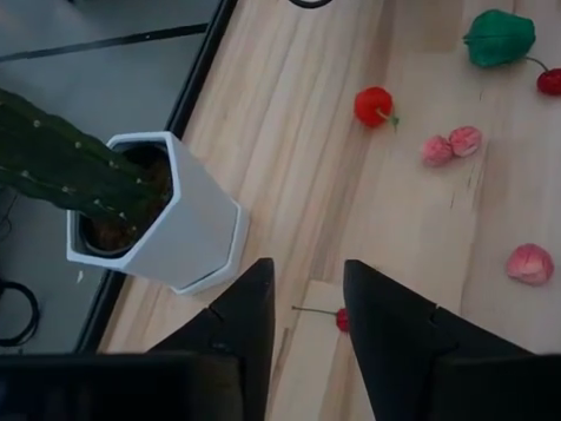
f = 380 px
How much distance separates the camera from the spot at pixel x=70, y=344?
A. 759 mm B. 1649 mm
B
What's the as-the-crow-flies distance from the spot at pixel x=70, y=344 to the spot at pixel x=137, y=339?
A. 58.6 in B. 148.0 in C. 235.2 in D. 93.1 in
A
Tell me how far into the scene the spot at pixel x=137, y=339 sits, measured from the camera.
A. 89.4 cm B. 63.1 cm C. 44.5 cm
C
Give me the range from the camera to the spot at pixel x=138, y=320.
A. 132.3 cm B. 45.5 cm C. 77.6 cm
B
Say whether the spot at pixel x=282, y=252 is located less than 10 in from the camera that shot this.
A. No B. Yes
A
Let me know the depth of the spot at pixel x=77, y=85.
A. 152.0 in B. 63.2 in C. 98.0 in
C
